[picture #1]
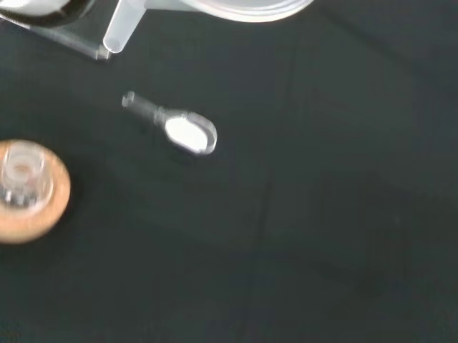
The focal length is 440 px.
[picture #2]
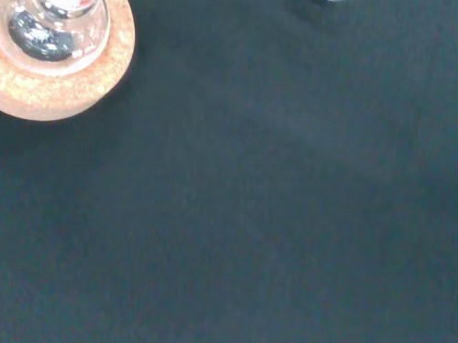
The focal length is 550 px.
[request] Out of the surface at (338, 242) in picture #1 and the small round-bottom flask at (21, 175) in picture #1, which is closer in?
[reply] The small round-bottom flask at (21, 175) in picture #1.
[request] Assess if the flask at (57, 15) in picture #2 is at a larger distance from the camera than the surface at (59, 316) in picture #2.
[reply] No.
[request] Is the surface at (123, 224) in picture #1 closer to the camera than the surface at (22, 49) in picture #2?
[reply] No.
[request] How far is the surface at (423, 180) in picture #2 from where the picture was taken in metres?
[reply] 0.375 metres.
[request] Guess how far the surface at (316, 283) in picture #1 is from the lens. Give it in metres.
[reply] 0.495 metres.
